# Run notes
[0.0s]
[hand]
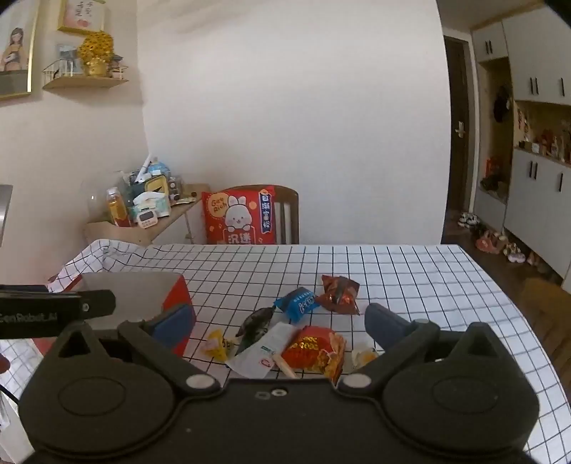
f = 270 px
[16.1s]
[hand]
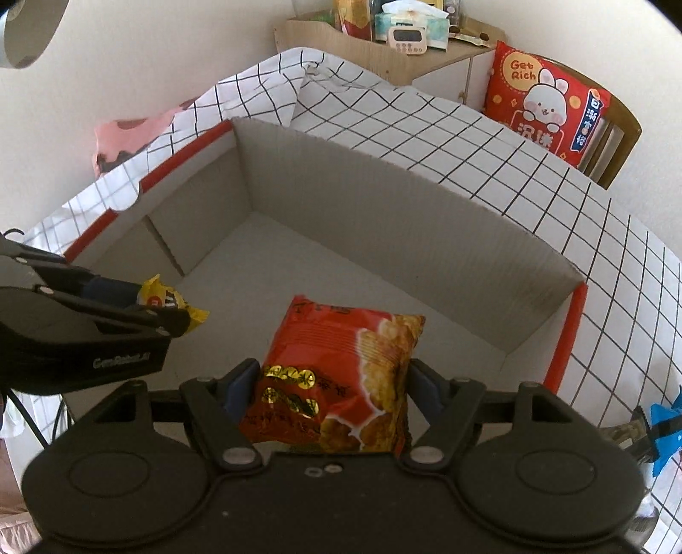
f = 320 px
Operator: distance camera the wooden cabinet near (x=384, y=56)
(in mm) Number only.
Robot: 419
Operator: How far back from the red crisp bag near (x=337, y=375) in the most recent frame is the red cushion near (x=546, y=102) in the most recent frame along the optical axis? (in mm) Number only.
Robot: 473
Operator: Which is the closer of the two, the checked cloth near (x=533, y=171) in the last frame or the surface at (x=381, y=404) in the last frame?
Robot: surface at (x=381, y=404) in the last frame
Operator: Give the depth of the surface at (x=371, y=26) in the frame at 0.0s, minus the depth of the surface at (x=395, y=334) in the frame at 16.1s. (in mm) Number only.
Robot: 757
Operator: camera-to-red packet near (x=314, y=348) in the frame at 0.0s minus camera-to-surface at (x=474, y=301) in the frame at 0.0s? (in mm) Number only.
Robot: -103
